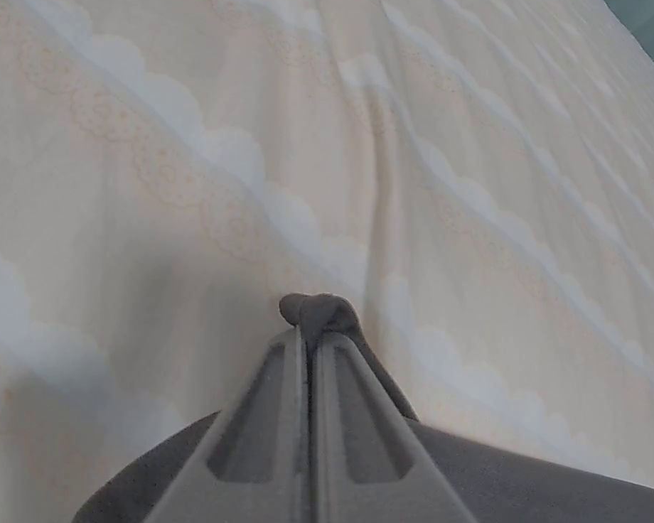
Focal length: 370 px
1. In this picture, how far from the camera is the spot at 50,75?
about 3.6 inches
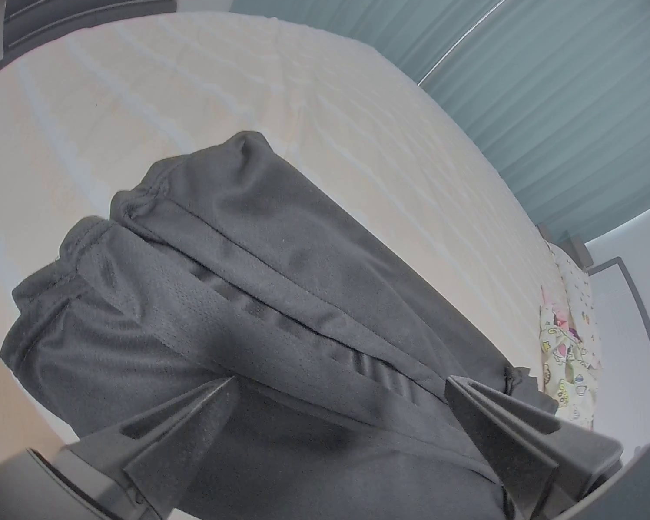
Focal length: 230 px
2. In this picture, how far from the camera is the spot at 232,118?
about 7.5 inches
